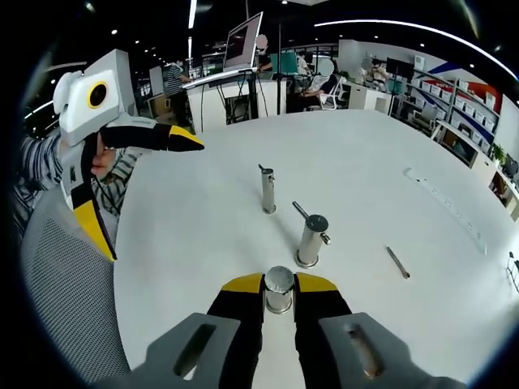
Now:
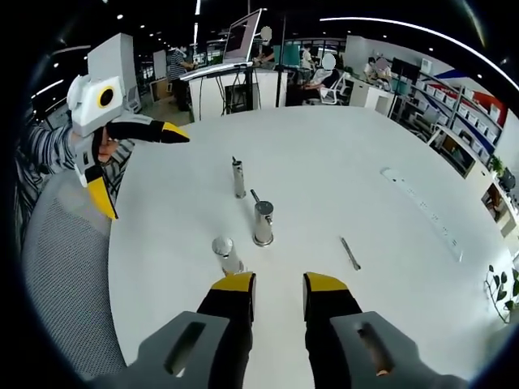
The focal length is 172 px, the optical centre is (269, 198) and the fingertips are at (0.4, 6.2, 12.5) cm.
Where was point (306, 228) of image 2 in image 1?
[350, 241]
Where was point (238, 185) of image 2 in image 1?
[267, 197]
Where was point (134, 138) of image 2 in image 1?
[135, 148]
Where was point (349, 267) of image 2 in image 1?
[398, 277]
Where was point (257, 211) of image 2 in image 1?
[307, 229]
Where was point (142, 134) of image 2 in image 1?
[145, 142]
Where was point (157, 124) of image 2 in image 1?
[163, 128]
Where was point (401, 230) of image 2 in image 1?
[435, 231]
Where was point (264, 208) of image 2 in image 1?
[317, 224]
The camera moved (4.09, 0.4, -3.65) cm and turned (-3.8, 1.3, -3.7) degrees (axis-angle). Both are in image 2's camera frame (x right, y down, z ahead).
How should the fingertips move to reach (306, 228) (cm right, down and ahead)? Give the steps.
Same point in image 1: (350, 241)
Lens distortion: too large to triangulate
Estimated depth ≈ 23.3 cm
Right of the camera ≈ 5.1 cm
Down from the camera ≈ 4.3 cm
From the fingertips = (right, down, depth) - fingertips = (5.1, 4.3, 23.3) - (0.4, 6.2, 12.5) = (4.7, -1.9, 10.8) cm
Between the fingers? no
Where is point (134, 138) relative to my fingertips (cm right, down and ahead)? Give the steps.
Same point in image 1: (135, 148)
Lens distortion: too large to triangulate
Estimated depth ≈ 18.3 cm
Right of the camera ≈ -20.1 cm
Down from the camera ≈ -8.8 cm
From the fingertips = (right, down, depth) - fingertips = (-20.1, -8.8, 18.3) - (0.4, 6.2, 12.5) = (-20.5, -15.0, 5.8) cm
Between the fingers? no
